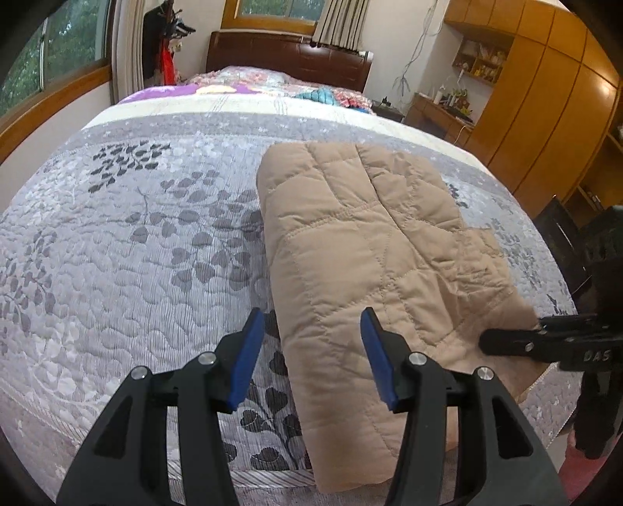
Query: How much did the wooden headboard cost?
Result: Can't tell from a photo.
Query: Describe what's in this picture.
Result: A folded tan quilted item lies on a bed with a grey leaf-patterned cover, with black gripper jaws in front and another bed, windows and wooden cabinets in the background.
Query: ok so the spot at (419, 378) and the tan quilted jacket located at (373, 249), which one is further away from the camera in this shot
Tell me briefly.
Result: The tan quilted jacket located at (373, 249) is farther.
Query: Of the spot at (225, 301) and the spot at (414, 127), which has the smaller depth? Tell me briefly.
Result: The spot at (225, 301), it seems.
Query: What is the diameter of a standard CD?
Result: 12 centimetres.
